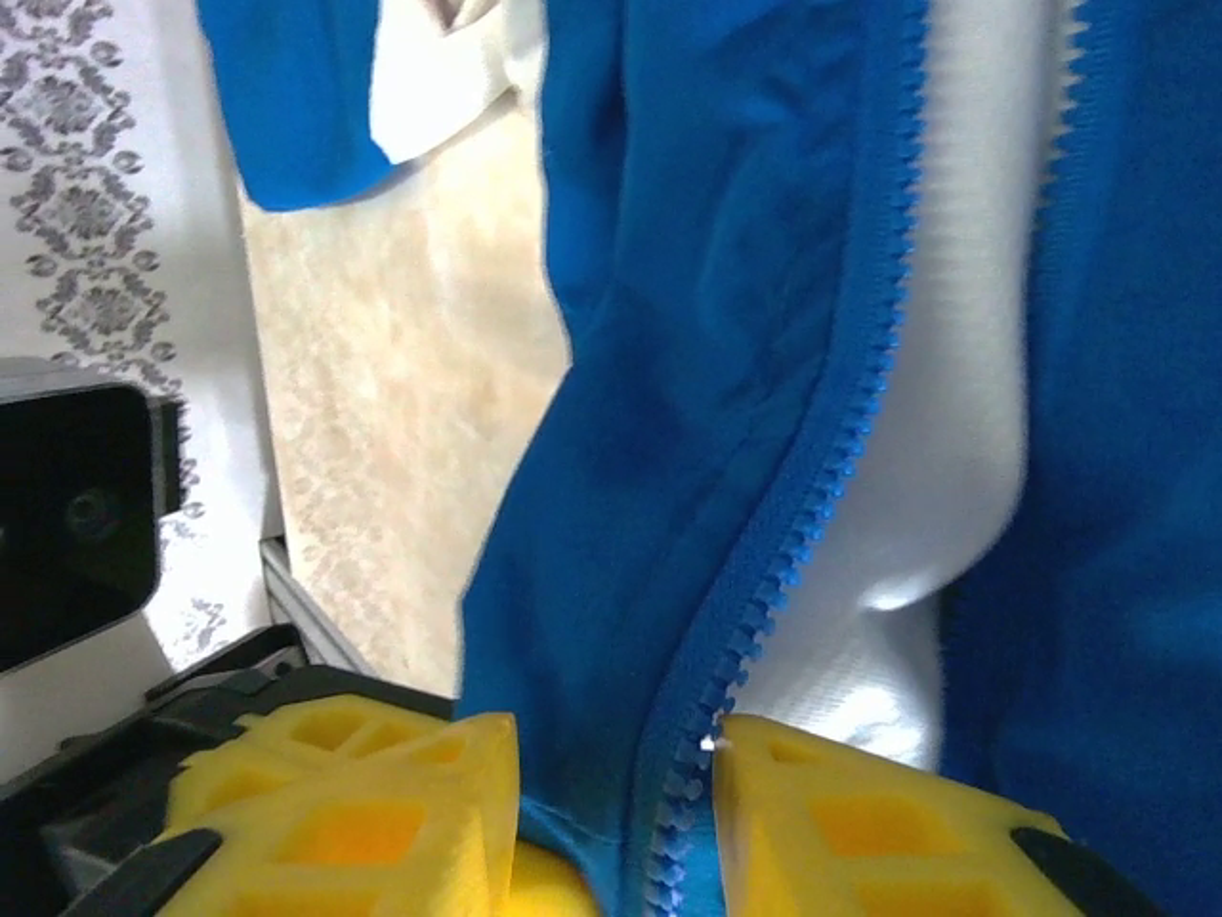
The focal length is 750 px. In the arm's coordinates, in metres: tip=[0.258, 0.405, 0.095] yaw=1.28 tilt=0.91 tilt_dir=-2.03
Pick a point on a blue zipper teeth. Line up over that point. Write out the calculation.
Blue zipper teeth: at (684, 782)
Going straight down, the gripper lands at: (633, 741)
Gap right in the image ~ 0.008 m
Gap up in the image ~ -0.002 m
Image right, in the arm's axes = (cos(yaw), sin(yaw)) = (cos(1.28), sin(1.28)) = (0.287, 0.958)
Image up, in the arm's axes = (-sin(yaw), cos(yaw)) = (-0.958, 0.287)
Move = gap right * image right + gap up * image up = 0.008 * (0.287, 0.958) + (-0.002) * (-0.958, 0.287) = (0.004, 0.007) m
Target = tip + move = (0.258, 0.405) + (0.004, 0.007) = (0.262, 0.412) m
Length of the move = sqrt(0.004**2 + 0.007**2) = 0.008 m
Lined up already (within 0.02 m)? 0.008 < 0.02, so yes
